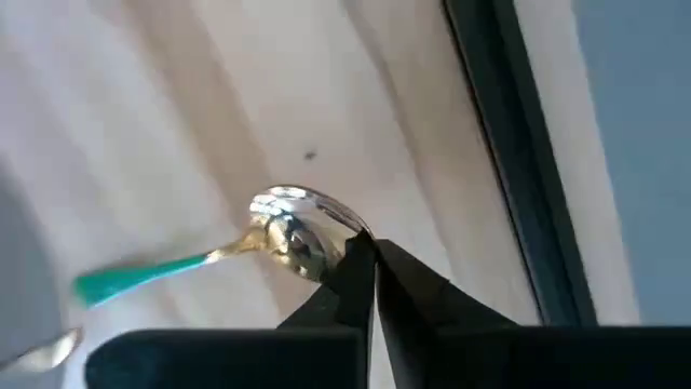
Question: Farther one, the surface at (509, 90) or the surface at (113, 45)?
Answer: surface at (113, 45)

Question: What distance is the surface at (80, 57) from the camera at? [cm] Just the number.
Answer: 16.6

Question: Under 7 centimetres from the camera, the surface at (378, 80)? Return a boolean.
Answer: false

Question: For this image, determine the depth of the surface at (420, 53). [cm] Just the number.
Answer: 14.8

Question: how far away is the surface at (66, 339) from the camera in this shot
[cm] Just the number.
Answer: 22.5

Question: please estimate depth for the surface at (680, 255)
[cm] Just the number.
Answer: 16.2

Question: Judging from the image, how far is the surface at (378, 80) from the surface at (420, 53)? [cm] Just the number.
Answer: 2.1

